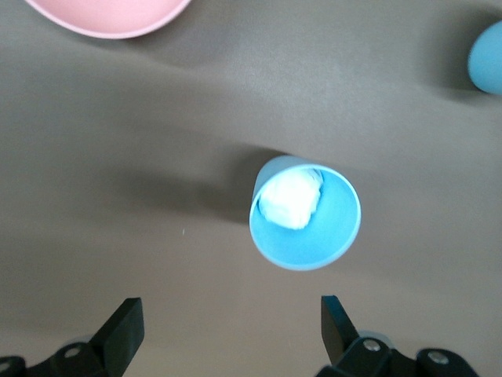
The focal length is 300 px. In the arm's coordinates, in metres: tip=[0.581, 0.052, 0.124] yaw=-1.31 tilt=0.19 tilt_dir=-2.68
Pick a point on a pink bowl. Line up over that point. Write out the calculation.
Pink bowl: pixel (100, 19)
Where the gripper would land: (234, 212)
Error right in the picture ≈ -0.091 m
Error up in the picture ≈ 0.159 m
Picture right, in the arm's axes = (cos(yaw), sin(yaw)) = (cos(-1.31), sin(-1.31)) = (0.258, -0.966)
Picture up, in the arm's axes = (-sin(yaw), cos(yaw)) = (0.966, 0.258)
Move = error right × picture right + error up × picture up = -0.091 × (0.258, -0.966) + 0.159 × (0.966, 0.258) = (0.130, 0.129) m
Target = tip + move = (0.581, 0.052) + (0.130, 0.129) = (0.711, 0.181) m
Distance to move = √(0.130² + 0.129²) = 0.183 m
Lined up to begin with (within 0.02 m)? 0.183 ≥ 0.02, so no
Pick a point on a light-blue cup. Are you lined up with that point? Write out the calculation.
Light-blue cup: pixel (485, 56)
Where the gripper would land: (234, 212)
Error right in the picture ≈ 0.197 m
Error up in the picture ≈ 0.132 m
Picture right, in the arm's axes = (cos(yaw), sin(yaw)) = (cos(-1.31), sin(-1.31)) = (0.258, -0.966)
Picture up, in the arm's axes = (-sin(yaw), cos(yaw)) = (0.966, 0.258)
Move = error right × picture right + error up × picture up = 0.197 × (0.258, -0.966) + 0.132 × (0.966, 0.258) = (0.178, -0.156) m
Target = tip + move = (0.581, 0.052) + (0.178, -0.156) = (0.759, -0.104) m
Distance to move = √(0.178² + (-0.156)²) = 0.237 m
Lined up (within 0.02 m)? 0.237 ≥ 0.02, so no
